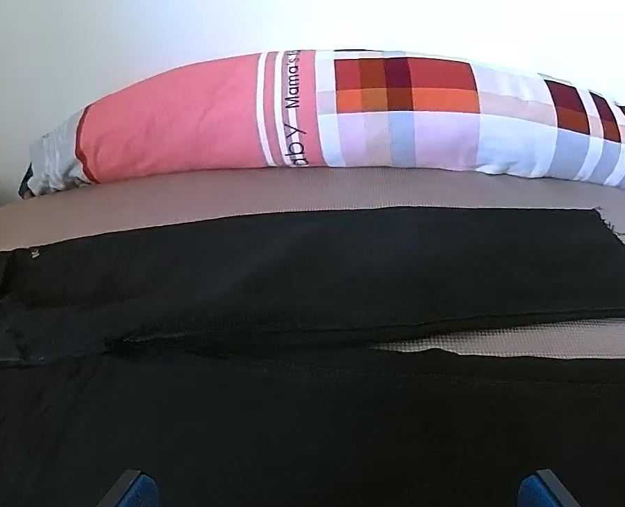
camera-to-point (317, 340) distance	29.9 cm.
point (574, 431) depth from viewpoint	21.9 cm.
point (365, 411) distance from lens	24.8 cm.
